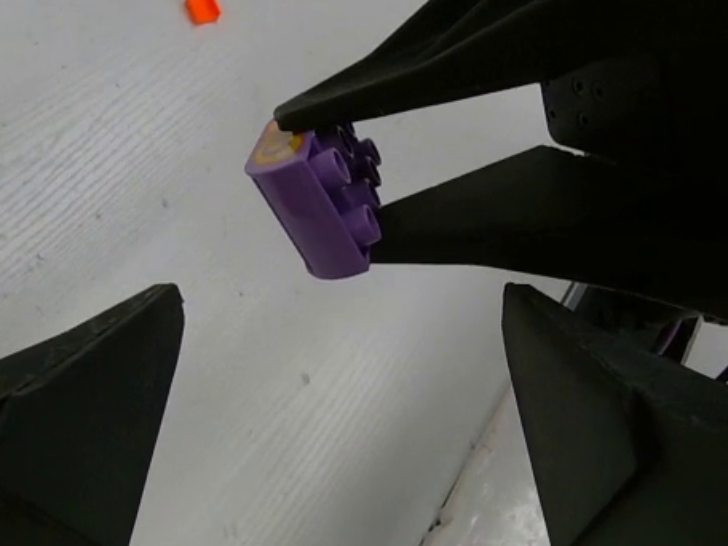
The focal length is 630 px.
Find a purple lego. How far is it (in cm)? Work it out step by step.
Location: (316, 179)
Opposite edges: (312, 134), (315, 276)
Span in the image = √((315 − 312)² + (276 − 134)²) = 142 px
Real span ≈ 3.4 cm
Depth = focal length × real span / span in the image = 630 × 3.4 / 142 = 15.1 cm
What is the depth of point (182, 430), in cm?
31.3
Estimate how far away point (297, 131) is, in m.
0.150
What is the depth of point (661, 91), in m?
0.145
